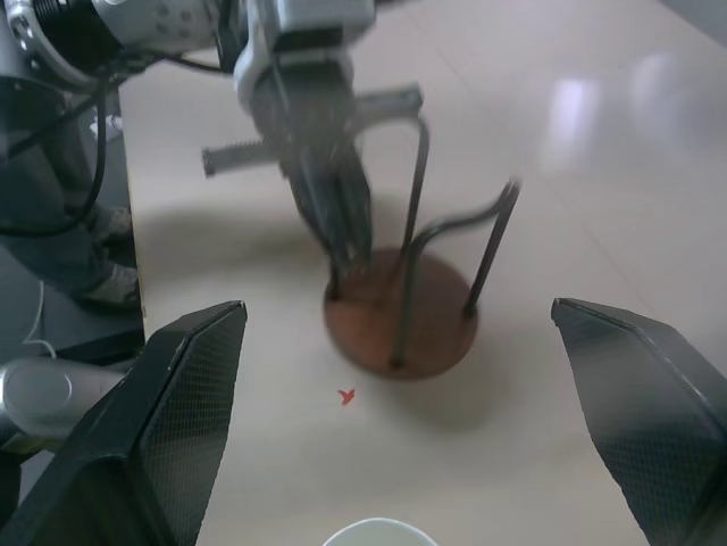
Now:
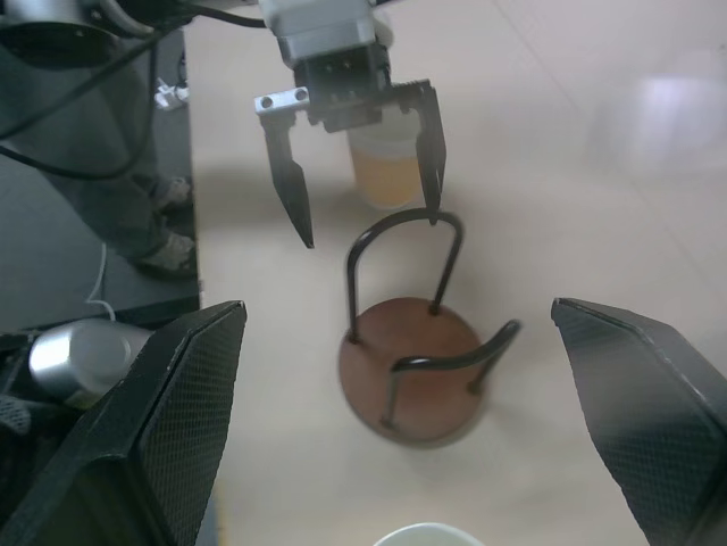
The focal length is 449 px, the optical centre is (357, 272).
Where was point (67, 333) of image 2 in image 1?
[3, 374]
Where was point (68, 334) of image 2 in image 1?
[3, 375]
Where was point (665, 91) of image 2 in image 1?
[573, 108]
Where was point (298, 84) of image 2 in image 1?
moved
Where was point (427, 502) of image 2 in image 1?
[380, 506]
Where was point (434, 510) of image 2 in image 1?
[387, 513]
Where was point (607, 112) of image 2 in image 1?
[524, 128]
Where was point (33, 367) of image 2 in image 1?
out of view
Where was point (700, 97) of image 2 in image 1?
[603, 112]
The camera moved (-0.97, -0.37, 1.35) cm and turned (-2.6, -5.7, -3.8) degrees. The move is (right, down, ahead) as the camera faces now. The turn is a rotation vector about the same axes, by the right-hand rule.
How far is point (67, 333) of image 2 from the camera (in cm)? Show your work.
In image 1: (3, 374)
Lens distortion: small
With the camera's turn undone = (3, 374) rotated by (2.6, 5.7, 3.8) degrees = (68, 326)
Shift in y = 326 - 333 = -7 px, too small to triangulate
Depth by eye: about 38.2 cm
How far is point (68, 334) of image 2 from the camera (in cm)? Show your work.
In image 1: (3, 375)
Lens distortion: small
With the camera's turn undone = (3, 375) rotated by (2.6, 5.7, 3.8) degrees = (68, 327)
Shift in y = 327 - 334 = -7 px, too small to triangulate
Depth by eye: about 38.2 cm
